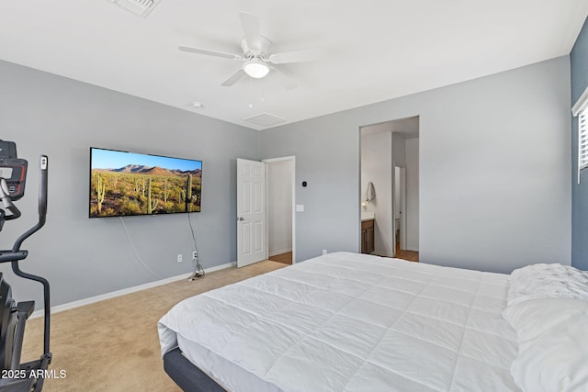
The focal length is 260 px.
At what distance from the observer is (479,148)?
2969 millimetres

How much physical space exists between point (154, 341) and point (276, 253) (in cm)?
360

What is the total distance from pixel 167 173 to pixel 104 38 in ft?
5.95

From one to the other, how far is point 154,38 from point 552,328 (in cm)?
306

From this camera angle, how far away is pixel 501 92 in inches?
112

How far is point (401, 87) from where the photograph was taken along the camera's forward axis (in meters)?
3.26

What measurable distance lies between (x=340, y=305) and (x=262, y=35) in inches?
84.2

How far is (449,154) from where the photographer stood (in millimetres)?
3160

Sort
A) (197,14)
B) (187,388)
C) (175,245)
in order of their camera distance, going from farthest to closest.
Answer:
(175,245) → (197,14) → (187,388)

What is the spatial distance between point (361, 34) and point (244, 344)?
2.38m

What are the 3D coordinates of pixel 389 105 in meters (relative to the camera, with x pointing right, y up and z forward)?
(1.33, 1.27, 3.65)

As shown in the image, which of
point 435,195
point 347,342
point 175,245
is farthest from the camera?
point 175,245

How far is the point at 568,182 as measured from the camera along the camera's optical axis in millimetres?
2533

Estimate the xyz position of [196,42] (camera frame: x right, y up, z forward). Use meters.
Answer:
(-0.86, 1.35, 2.30)

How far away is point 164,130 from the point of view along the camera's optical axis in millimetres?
3814

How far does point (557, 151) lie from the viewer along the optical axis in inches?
101

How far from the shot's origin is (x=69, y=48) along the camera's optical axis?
7.78 ft

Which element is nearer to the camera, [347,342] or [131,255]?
[347,342]

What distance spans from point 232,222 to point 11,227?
2.73 metres

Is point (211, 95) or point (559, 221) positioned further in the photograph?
point (211, 95)

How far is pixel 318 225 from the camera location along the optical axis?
173 inches

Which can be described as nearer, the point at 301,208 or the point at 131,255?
the point at 131,255

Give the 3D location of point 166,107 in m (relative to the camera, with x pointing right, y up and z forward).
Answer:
(-1.86, 1.29, 3.82)
